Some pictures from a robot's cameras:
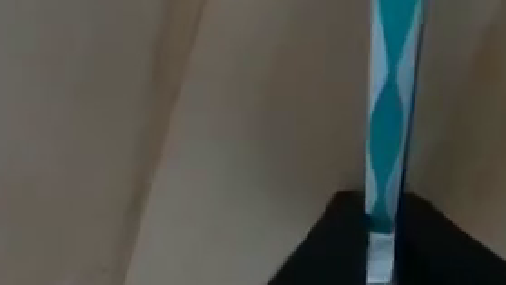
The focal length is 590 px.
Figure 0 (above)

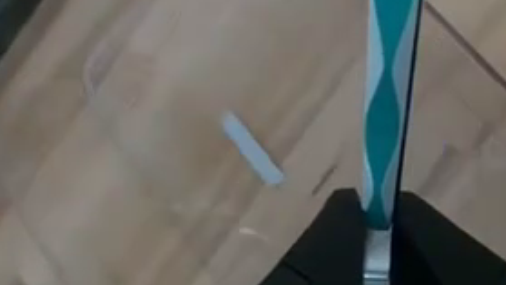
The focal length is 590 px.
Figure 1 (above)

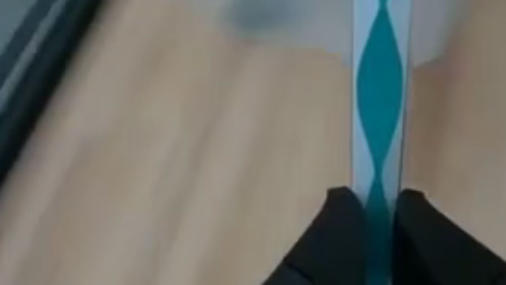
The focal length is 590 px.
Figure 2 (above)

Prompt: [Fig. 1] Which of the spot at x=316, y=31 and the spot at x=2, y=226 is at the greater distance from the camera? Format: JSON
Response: {"value": "spot at x=2, y=226"}

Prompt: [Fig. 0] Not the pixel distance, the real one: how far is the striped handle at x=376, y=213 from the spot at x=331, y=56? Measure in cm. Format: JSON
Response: {"value_cm": 2.7}

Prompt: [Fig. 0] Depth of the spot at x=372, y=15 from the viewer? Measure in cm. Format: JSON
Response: {"value_cm": 8.7}

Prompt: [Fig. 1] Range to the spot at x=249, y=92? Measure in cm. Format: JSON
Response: {"value_cm": 28.8}

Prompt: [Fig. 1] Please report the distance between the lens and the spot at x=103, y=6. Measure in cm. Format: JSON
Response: {"value_cm": 32.6}

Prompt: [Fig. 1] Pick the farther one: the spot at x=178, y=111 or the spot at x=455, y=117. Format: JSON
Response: {"value": "spot at x=178, y=111"}

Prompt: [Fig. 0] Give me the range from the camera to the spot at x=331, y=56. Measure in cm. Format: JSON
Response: {"value_cm": 9.2}

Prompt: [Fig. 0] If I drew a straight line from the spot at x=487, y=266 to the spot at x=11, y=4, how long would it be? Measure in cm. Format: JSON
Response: {"value_cm": 8.1}

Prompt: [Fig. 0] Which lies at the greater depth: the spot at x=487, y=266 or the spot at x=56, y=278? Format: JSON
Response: {"value": "spot at x=56, y=278"}

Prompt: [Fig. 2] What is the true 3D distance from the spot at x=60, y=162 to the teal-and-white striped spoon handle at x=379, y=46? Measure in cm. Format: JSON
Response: {"value_cm": 33.0}

